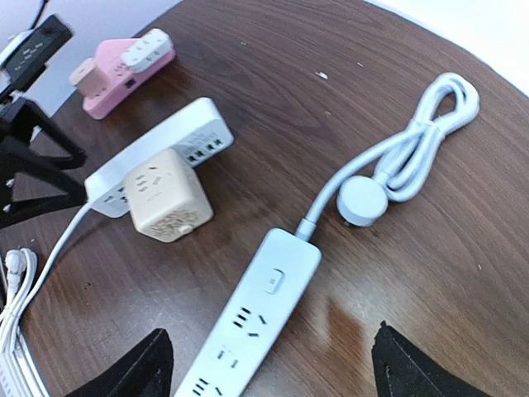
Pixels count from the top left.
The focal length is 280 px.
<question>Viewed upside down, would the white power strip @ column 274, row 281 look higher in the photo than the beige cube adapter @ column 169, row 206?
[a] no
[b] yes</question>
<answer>b</answer>
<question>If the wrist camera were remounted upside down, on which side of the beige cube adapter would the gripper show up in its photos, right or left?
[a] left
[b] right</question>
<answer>a</answer>
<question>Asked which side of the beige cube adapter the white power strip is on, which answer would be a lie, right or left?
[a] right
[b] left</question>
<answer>b</answer>
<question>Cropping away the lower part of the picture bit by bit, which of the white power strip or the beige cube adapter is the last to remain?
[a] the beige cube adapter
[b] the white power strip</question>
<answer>a</answer>
